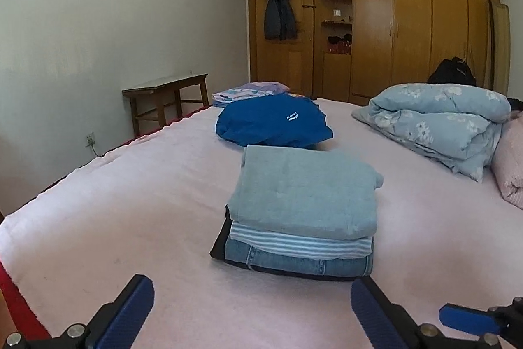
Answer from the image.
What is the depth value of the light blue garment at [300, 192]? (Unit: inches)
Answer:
13
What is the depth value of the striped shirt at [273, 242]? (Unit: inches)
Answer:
13
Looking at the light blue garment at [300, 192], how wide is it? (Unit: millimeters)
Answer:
184
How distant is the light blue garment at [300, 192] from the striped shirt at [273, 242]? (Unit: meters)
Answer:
0.07
